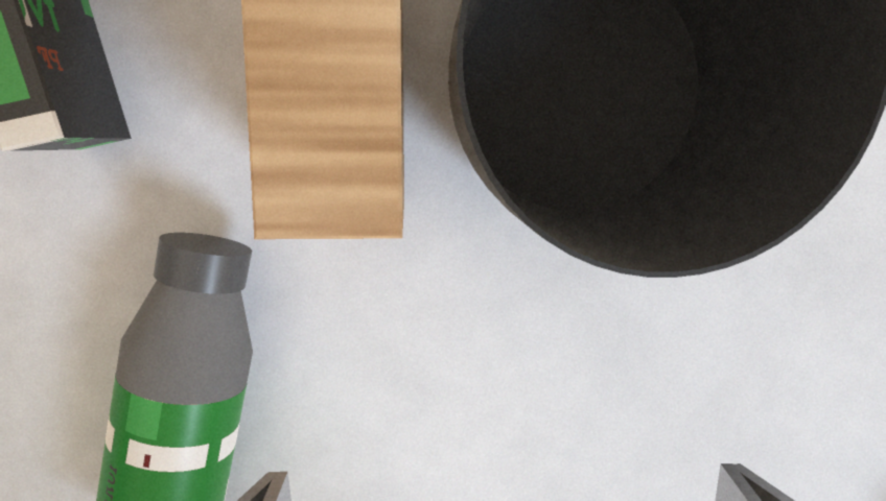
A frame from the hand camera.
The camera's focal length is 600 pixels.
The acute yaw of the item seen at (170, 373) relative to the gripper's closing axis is 76°.
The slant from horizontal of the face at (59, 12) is 90°.
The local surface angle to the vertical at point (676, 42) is 90°.
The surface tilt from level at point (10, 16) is 0°.
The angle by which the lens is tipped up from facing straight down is 11°.
